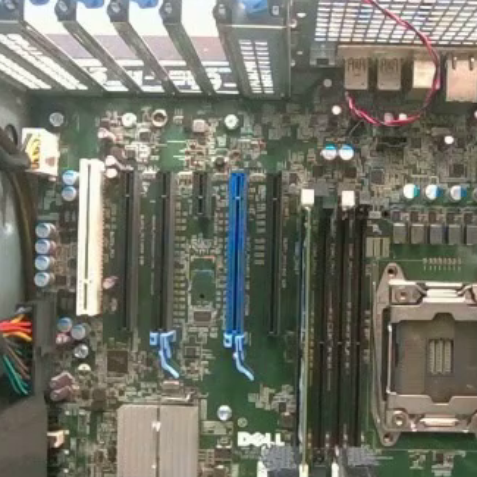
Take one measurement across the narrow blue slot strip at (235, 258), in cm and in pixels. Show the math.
Actual size ≈ 11.0 cm
Edges: (232, 172), (239, 372)
Size in pixels = sqrt((239 - 232)^2 + (372 - 172)^2) = 200 px
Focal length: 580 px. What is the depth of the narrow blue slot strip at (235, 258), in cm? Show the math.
Distance = focal length * actual size / size in pixels = 580 * 11.0 / 200 = 31.9 cm
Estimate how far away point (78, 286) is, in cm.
31.8
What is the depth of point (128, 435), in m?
0.322
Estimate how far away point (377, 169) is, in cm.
33.3
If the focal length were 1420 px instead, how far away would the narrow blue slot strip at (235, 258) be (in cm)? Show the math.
Distance = focal length * actual size / size in pixels = 1420 * 11.0 / 200 = 78.1 cm
